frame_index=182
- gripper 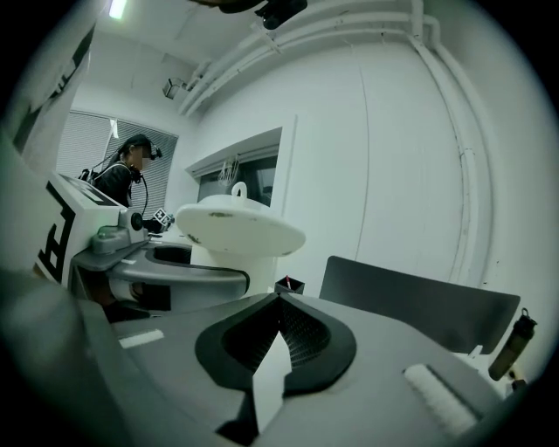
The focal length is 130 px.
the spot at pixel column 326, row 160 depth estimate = 65.0 centimetres
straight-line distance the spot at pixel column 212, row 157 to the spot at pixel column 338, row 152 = 140.6 centimetres
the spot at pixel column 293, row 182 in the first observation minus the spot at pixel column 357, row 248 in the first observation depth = 19.1 centimetres
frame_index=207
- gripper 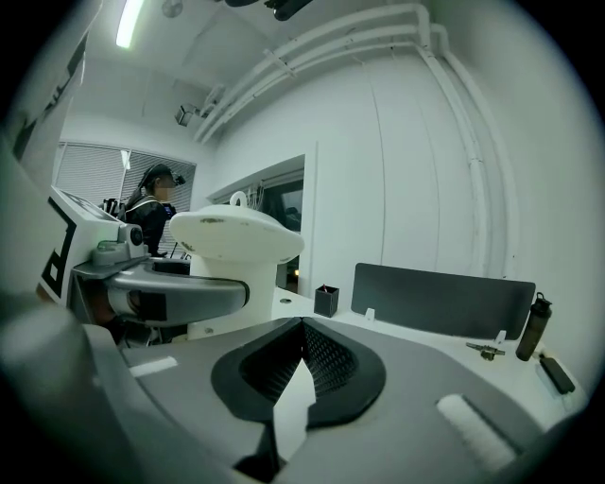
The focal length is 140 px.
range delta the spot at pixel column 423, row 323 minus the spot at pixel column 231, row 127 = -133.8 centimetres
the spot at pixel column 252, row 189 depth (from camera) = 153.8 centimetres
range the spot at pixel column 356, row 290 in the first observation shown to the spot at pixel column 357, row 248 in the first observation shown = 25.7 centimetres
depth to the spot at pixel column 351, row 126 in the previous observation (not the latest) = 56.8 centimetres
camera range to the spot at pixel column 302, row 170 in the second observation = 117.3 centimetres
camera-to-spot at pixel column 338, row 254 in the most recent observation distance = 85.7 centimetres
